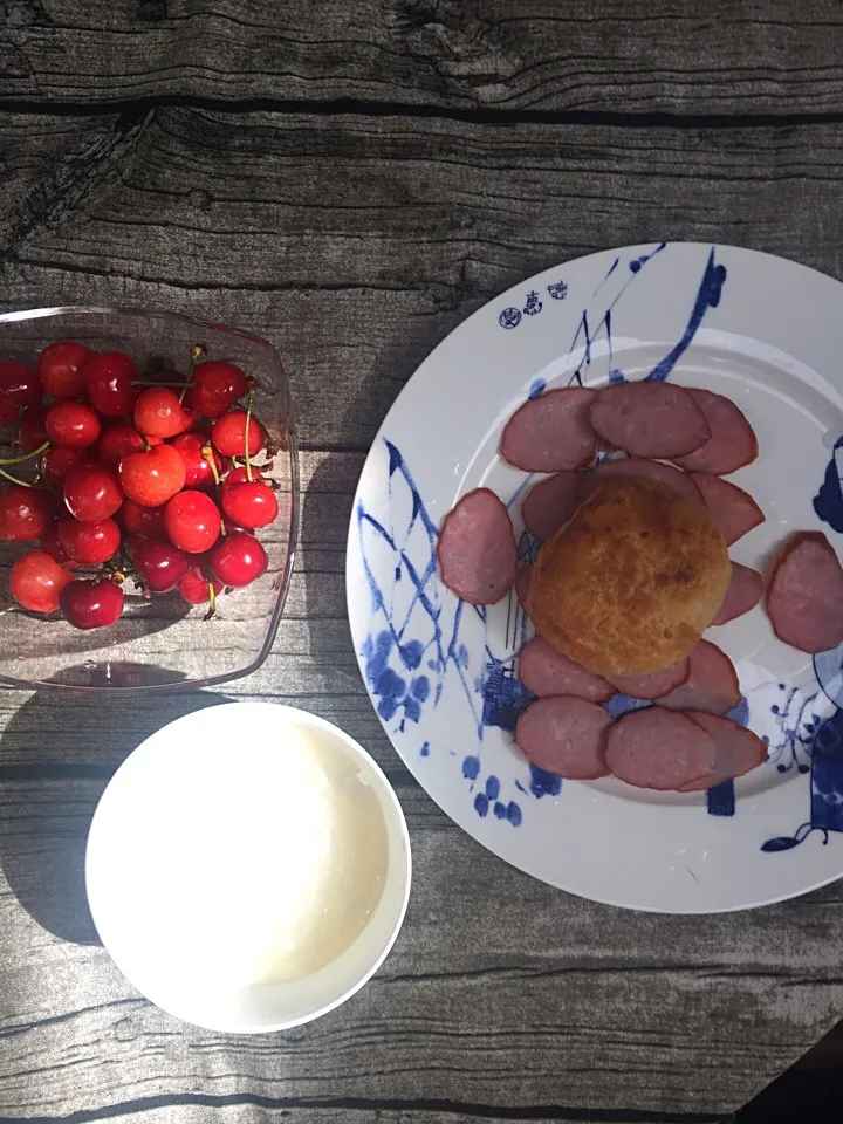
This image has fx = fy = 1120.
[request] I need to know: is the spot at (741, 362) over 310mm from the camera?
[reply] Yes.
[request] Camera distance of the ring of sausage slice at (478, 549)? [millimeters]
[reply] 425mm.
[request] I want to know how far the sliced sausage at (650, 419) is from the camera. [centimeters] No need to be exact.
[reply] 42cm.
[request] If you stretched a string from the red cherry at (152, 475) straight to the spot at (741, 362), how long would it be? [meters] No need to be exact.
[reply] 0.22m.
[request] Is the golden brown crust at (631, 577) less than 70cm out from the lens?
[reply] Yes.
